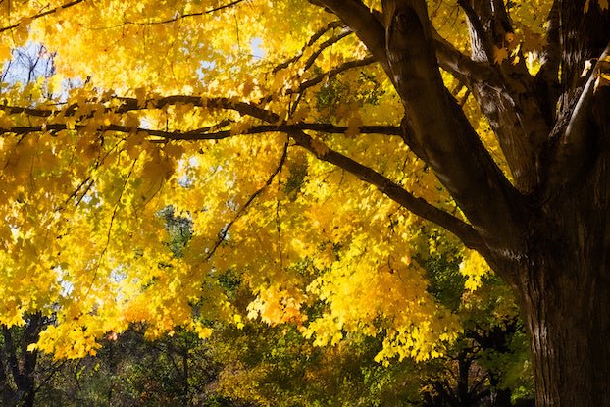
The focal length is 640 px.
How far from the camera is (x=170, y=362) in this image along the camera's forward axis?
2977cm

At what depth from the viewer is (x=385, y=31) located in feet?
14.8

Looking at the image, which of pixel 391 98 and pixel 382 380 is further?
pixel 382 380

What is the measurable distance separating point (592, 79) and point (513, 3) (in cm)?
424

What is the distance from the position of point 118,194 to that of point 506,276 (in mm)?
4465

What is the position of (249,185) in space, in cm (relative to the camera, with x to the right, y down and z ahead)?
(-69, -21, 775)

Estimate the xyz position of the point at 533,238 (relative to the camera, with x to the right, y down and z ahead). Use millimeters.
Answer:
(1611, 268, 4791)

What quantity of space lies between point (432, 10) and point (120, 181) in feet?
13.0

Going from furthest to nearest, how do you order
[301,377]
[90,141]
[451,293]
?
[301,377]
[451,293]
[90,141]

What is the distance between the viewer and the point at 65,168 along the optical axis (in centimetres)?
612

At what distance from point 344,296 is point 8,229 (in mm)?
4610

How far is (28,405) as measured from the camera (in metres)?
21.0

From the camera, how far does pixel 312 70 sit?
7.54 m

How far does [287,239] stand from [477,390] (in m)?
26.5

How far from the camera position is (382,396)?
19489 mm

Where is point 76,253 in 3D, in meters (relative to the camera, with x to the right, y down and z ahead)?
(-2.66, 0.57, 7.10)

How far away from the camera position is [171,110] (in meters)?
6.44

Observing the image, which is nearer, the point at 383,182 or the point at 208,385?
the point at 383,182

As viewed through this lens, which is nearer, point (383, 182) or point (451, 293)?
point (383, 182)

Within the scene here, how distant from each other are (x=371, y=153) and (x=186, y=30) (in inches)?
107

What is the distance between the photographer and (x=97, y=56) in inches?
264

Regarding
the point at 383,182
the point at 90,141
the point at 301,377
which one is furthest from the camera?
the point at 301,377

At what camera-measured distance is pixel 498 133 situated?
525cm
